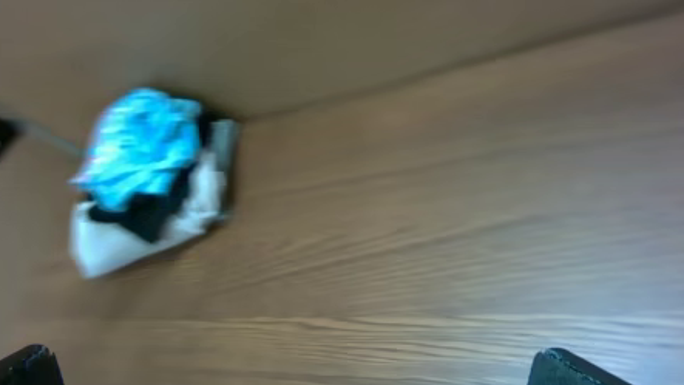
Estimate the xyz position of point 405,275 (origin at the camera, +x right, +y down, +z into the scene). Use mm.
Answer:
(79, 106, 650)

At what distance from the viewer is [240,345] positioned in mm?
707

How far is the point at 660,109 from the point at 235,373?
0.628 metres

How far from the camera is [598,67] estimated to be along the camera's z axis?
673 mm

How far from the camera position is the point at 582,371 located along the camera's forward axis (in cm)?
8.4

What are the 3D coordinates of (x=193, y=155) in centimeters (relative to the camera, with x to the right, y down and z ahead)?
(-23.8, -5.9, 78.3)

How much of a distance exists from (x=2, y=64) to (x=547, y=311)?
91.7 centimetres

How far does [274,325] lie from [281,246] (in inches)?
4.76

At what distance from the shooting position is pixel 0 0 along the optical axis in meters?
0.669

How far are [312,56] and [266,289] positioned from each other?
0.357m

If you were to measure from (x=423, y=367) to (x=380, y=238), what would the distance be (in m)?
0.178

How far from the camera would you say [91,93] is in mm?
886

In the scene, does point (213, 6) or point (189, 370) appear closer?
point (213, 6)

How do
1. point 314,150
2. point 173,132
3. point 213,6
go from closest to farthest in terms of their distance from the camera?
1. point 213,6
2. point 173,132
3. point 314,150

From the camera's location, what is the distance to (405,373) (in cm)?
59.2

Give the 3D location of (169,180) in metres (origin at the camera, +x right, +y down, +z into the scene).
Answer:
(-0.276, -0.020, 0.775)

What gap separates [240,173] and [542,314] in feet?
1.746

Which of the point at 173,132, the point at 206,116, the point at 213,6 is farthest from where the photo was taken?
the point at 206,116

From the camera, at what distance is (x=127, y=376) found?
0.771m

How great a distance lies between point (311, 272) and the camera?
0.714 meters

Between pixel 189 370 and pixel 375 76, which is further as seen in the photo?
pixel 375 76

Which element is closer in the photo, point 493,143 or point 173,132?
point 493,143

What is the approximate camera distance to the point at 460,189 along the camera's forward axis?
2.217 feet
